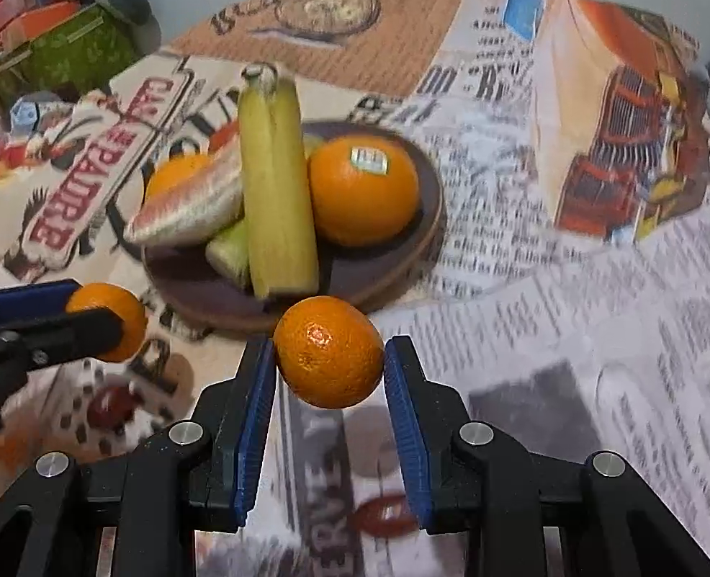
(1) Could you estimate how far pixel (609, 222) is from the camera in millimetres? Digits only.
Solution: 241
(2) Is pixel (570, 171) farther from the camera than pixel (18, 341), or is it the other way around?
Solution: pixel (570, 171)
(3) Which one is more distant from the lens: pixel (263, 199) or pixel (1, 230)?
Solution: pixel (1, 230)
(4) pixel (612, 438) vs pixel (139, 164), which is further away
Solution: pixel (139, 164)
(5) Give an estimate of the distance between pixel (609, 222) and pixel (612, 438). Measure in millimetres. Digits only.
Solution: 136
